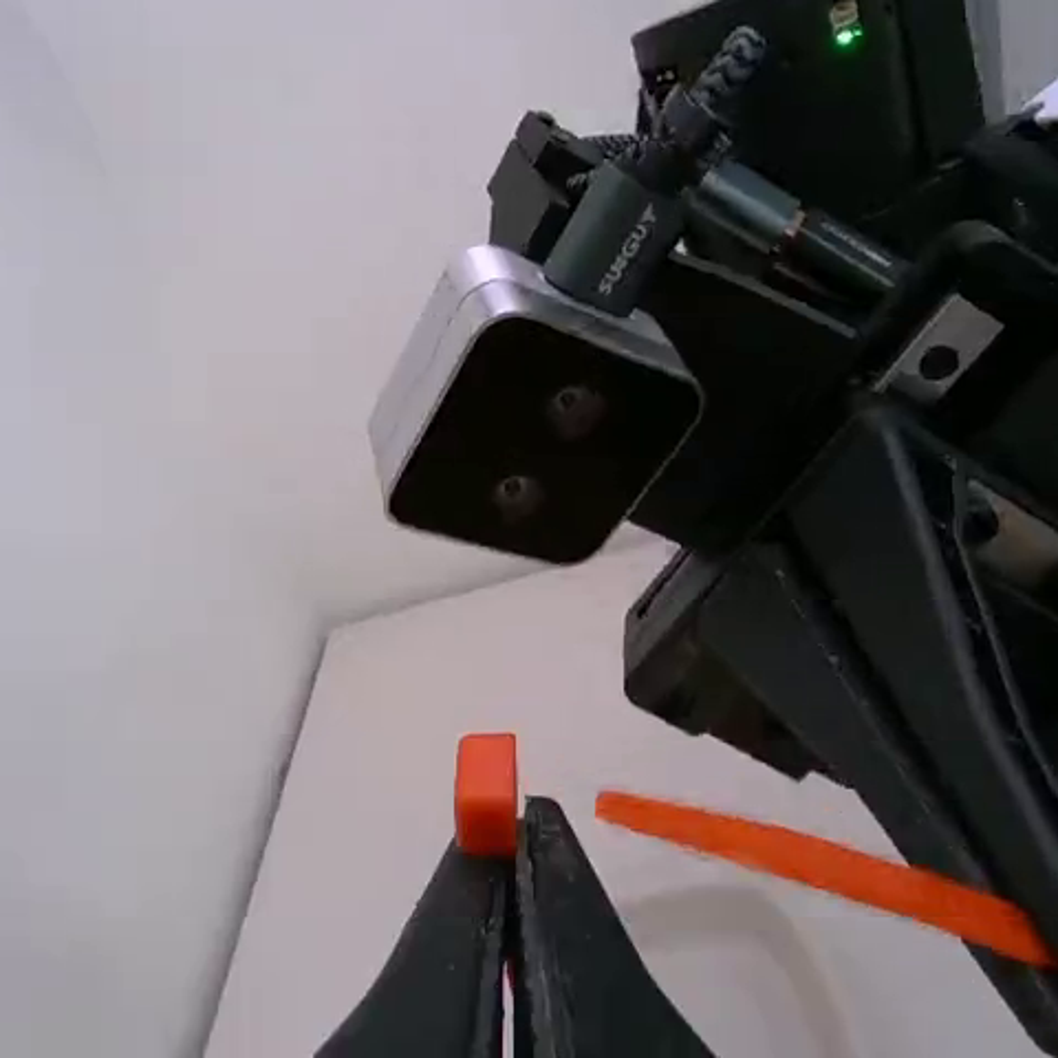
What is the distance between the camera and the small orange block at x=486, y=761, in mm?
79 mm

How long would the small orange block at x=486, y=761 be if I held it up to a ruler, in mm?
11 mm

